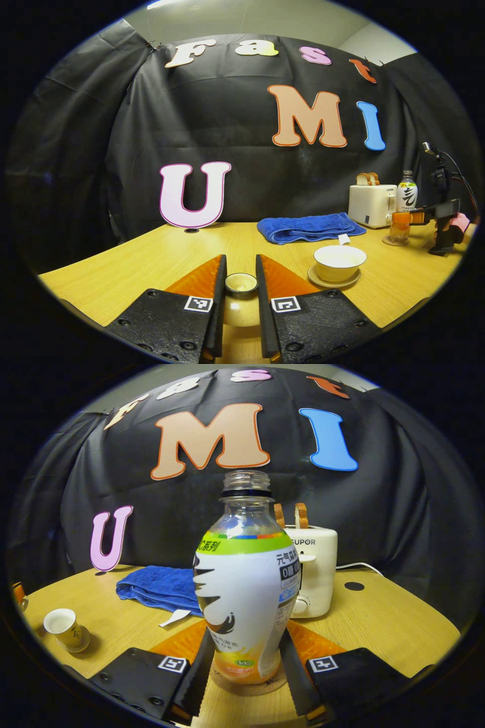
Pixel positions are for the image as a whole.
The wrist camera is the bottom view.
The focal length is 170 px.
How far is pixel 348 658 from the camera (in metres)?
0.054

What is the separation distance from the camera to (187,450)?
1.506 feet

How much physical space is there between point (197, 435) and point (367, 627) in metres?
0.765

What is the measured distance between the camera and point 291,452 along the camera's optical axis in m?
0.432

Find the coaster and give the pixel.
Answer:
(249, 687)

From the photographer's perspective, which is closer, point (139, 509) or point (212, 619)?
point (212, 619)

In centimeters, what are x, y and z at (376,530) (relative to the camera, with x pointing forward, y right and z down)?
(43.6, 47.3, -6.7)

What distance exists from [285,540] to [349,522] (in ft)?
1.646

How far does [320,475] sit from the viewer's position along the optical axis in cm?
43.9

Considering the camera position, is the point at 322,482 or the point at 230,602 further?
the point at 322,482

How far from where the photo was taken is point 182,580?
1.252ft

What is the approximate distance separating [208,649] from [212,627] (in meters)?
0.026

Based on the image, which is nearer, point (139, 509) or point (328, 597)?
point (328, 597)

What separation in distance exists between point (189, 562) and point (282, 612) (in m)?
0.532

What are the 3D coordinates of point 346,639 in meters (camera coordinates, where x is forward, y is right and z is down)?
(0.180, 0.164, 0.169)

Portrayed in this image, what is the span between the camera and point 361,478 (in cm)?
40.3

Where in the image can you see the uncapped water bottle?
(247, 586)

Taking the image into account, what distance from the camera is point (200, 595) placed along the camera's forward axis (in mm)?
81

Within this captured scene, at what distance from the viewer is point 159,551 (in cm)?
54.7
